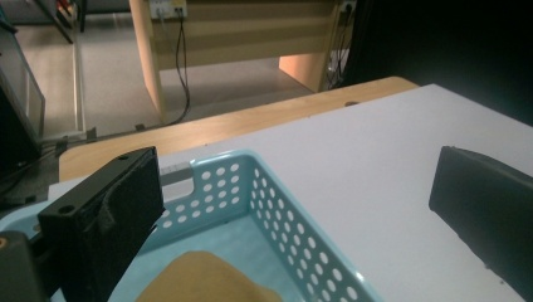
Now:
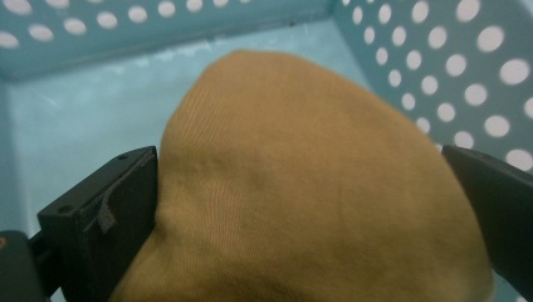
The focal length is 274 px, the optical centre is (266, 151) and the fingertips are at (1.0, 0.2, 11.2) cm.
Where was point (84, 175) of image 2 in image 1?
out of view
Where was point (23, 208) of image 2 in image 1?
out of view
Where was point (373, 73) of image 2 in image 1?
[273, 244]
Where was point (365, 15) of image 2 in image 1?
[261, 215]
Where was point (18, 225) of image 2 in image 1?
out of view
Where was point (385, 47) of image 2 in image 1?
[273, 231]
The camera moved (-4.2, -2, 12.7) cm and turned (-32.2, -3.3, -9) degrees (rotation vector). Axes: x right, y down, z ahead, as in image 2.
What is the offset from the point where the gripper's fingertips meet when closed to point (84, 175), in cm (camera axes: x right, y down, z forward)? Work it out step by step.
Match in image 1: out of view, so can't triangulate
Depth ≈ 14.0 cm
Right of the camera = (x - centre x) × depth / focal length = (84 - 266) × 14.0 / 274 = -9.3 cm
Down from the camera = (y - centre y) × depth / focal length = (175 - 151) × 14.0 / 274 = 1.2 cm
Offset = (right, down, depth) - fingertips = (-9.3, 1.2, 14.0) - (1.0, 0.2, 11.2) = (-10.3, 1.0, 2.8) cm
If I closed now, would that point be between the fingertips? no
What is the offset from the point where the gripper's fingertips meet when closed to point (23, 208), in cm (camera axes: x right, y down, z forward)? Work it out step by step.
Match in image 1: out of view, so can't triangulate
Depth ≈ 13.1 cm
Right of the camera ≈ -11.8 cm
Down from the camera ≈ 2.8 cm
Offset = (right, down, depth) - fingertips = (-11.8, 2.8, 13.1) - (1.0, 0.2, 11.2) = (-12.8, 2.6, 1.9) cm
If I closed now, would that point be between the fingertips? no
